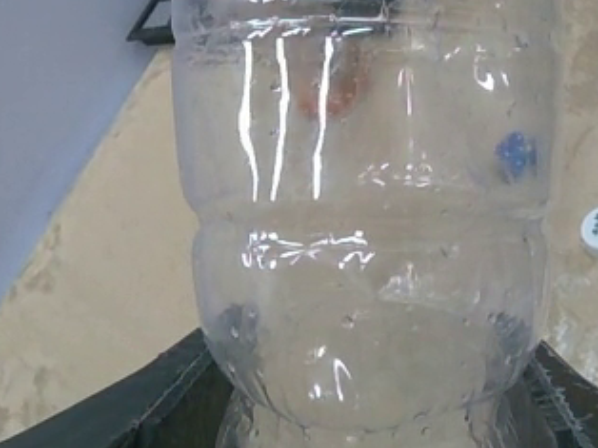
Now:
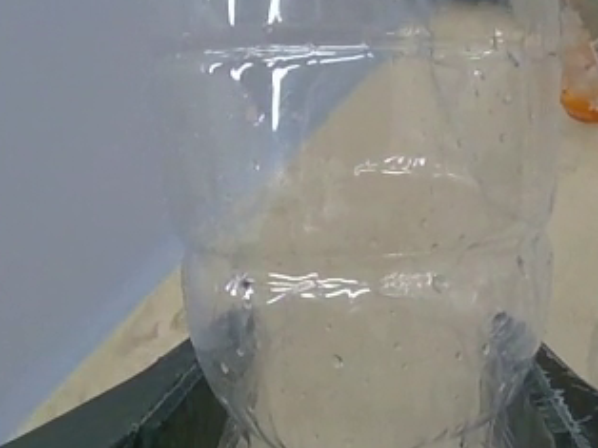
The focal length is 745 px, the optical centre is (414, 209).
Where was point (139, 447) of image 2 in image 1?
on the gripper
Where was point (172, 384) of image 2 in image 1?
on the gripper
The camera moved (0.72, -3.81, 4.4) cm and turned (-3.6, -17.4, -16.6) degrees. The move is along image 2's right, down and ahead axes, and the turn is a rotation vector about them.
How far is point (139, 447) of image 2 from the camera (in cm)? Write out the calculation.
Match in image 1: it moves with the camera, so can't triangulate
Depth ≈ 8.4 cm
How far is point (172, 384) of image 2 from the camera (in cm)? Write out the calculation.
Match in image 1: it moves with the camera, so can't triangulate
Depth ≈ 10.4 cm
